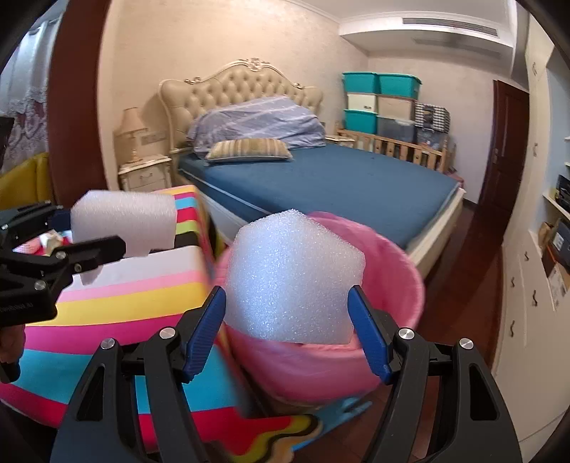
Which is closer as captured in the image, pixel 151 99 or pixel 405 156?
pixel 151 99

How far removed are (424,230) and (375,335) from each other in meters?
0.837

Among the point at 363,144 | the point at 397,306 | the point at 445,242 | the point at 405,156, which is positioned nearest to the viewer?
the point at 397,306

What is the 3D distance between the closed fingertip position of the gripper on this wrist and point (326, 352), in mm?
57

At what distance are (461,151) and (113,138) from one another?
4.343m

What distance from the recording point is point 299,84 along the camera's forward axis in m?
2.325

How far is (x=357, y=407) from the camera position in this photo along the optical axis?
0.496 meters

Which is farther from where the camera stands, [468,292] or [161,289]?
[468,292]

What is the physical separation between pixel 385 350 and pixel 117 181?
1932 millimetres

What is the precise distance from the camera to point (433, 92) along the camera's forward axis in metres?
2.331

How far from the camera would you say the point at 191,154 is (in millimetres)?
1754

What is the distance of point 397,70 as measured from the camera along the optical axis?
261.8cm

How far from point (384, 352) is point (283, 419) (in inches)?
8.25

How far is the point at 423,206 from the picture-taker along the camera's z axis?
0.799 m

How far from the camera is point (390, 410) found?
4.0 centimetres

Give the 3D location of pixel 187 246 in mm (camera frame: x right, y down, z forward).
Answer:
(-145, 16, 298)

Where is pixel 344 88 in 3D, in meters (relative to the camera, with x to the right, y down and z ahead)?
(0.911, -2.299, 2.806)

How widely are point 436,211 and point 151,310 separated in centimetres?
107.4

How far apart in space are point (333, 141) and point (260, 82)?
4.240 feet

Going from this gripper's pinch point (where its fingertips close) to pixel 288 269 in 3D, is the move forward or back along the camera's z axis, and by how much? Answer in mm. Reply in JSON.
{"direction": "back", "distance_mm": 36}

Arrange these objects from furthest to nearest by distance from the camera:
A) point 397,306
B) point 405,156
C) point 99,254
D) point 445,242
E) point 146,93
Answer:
1. point 405,156
2. point 146,93
3. point 445,242
4. point 397,306
5. point 99,254

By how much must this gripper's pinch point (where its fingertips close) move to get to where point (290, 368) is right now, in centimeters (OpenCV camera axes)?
(0.2, 7.2, 2.5)

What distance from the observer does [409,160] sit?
247.2 cm

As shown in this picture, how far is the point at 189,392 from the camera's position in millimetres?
127

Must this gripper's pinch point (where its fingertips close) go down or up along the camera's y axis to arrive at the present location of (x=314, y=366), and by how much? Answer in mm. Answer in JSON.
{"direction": "down", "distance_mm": 63}

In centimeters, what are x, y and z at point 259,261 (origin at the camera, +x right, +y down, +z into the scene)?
(-1.2, 1.1, 9.3)

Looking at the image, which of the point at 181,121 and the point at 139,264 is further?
the point at 181,121
